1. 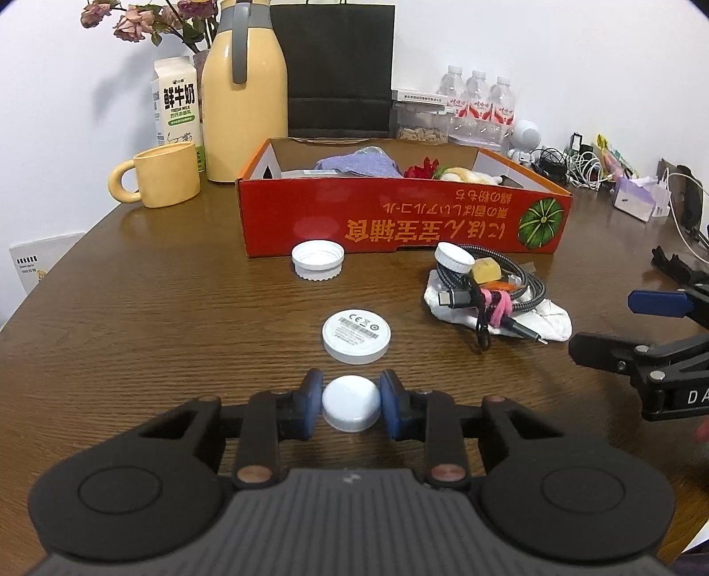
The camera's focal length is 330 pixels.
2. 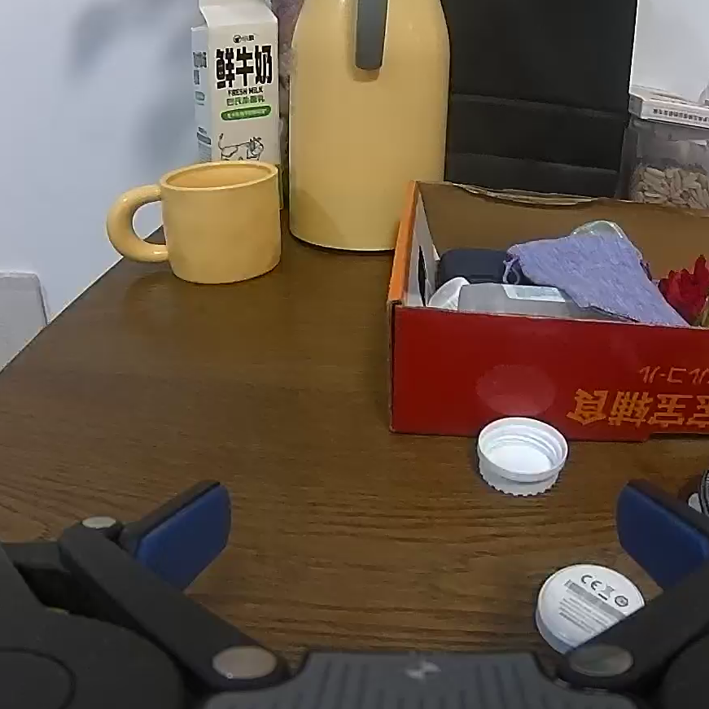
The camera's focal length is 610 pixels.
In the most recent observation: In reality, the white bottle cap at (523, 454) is forty-two millimetres wide.
